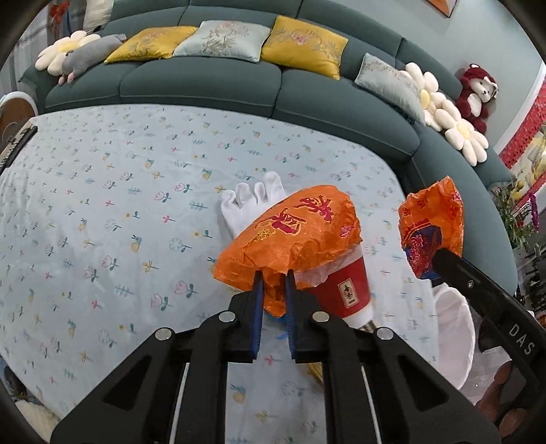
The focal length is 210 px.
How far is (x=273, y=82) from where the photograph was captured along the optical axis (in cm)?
69.4

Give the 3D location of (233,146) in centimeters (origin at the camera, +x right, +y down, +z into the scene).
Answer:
(-6.6, -12.4, 32.7)

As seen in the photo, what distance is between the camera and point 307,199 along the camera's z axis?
16.4cm

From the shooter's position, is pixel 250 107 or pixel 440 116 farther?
pixel 440 116

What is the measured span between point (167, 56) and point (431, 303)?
4.000 feet

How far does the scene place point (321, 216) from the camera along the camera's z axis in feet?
0.480

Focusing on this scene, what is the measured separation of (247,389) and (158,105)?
20.30 inches

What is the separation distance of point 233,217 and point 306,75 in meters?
0.852

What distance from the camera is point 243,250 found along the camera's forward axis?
123mm

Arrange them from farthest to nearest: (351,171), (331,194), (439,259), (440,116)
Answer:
(440,116), (351,171), (331,194), (439,259)

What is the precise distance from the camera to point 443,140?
86.5 centimetres

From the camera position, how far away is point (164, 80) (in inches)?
23.80

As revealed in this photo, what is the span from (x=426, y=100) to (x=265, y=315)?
5.144ft

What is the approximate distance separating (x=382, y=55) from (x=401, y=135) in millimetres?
711

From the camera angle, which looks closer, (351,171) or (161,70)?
(351,171)

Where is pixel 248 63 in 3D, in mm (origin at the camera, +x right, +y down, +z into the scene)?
(-108, -672, 705)

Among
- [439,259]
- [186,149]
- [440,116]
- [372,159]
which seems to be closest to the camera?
[439,259]

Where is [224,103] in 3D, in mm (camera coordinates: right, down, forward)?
(-186, -443, 687)

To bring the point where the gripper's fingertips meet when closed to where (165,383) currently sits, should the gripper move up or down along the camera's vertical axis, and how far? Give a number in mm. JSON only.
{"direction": "down", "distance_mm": 17}

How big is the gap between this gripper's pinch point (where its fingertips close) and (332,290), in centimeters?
7.8

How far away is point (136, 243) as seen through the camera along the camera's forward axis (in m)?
0.202

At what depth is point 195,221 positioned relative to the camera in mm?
237

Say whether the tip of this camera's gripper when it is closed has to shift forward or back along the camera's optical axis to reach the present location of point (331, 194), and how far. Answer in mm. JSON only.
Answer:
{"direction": "forward", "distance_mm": 44}

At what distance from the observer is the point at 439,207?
12.3 cm

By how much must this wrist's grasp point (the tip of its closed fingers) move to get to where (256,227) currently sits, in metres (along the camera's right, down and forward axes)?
(-0.011, -0.031, 0.009)

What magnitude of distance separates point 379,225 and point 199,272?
26.8 centimetres
